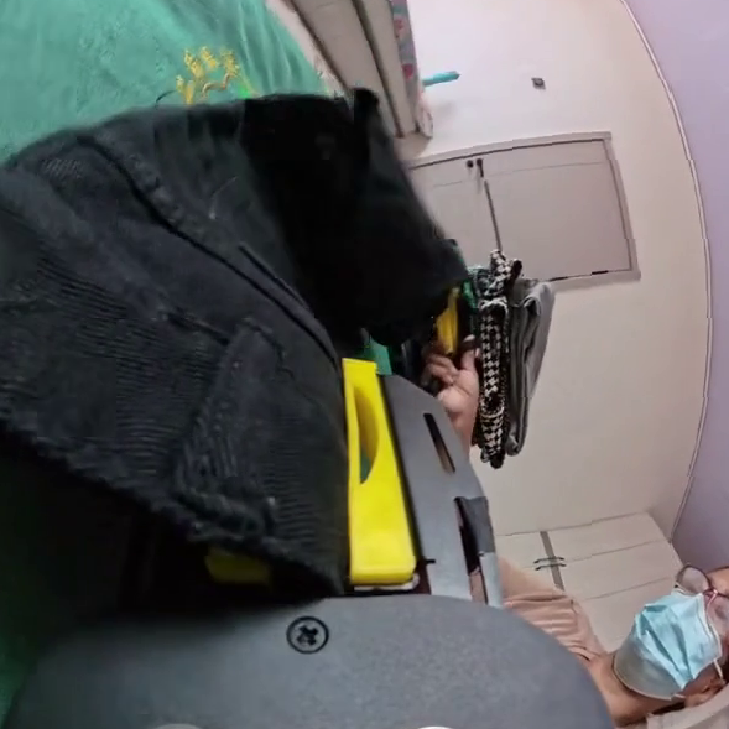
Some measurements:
Question: How big is the depth gap between the point at (576, 506) and the point at (546, 204)?
Answer: 2.4ft

Question: what is distance between the point at (546, 204) and the point at (552, 103)
Answer: 3.9ft

Question: i need the depth for the point at (510, 131)
Answer: 10.3ft

Question: What's the length of the vector from the point at (355, 76) to the point at (576, 506)?
Answer: 17.3ft

